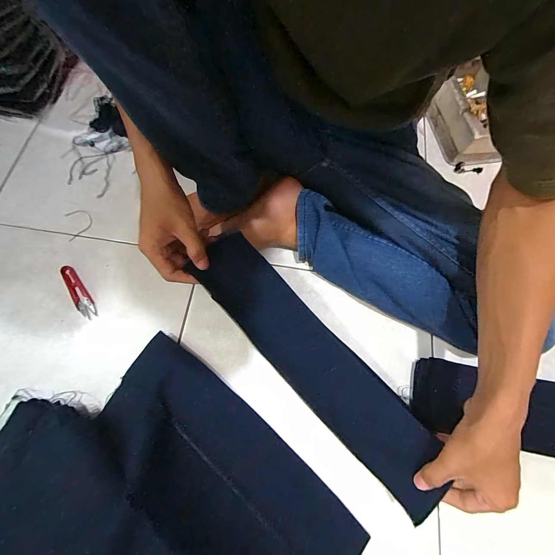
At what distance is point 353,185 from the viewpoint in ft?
1.252

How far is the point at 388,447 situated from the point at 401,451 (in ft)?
0.055

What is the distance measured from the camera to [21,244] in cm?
46.2

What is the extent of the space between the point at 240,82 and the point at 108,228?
32.3 centimetres

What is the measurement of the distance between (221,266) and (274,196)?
0.147 m

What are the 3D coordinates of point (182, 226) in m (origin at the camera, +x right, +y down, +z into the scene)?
(-0.112, -0.060, 0.318)

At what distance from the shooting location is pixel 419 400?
1.291 ft

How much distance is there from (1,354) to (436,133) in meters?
0.872

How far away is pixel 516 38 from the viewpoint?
16.7cm

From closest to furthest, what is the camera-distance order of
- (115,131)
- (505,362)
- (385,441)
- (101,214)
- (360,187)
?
1. (505,362)
2. (385,441)
3. (360,187)
4. (101,214)
5. (115,131)

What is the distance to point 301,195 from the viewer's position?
0.421m

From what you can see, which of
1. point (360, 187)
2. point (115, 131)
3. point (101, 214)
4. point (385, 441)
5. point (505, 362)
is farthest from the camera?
point (115, 131)

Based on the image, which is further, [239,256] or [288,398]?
[288,398]

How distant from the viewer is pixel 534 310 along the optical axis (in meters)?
0.258

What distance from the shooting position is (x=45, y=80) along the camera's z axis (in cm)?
51.9

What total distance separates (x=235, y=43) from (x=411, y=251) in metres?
0.337

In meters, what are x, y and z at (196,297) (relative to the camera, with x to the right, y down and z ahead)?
(-0.133, 0.032, 0.443)

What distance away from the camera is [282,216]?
1.413 ft

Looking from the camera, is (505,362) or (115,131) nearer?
(505,362)

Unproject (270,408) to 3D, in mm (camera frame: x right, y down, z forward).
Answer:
(-10, 190, 392)

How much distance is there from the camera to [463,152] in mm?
514

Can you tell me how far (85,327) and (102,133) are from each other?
1.242 ft

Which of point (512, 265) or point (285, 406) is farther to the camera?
point (285, 406)
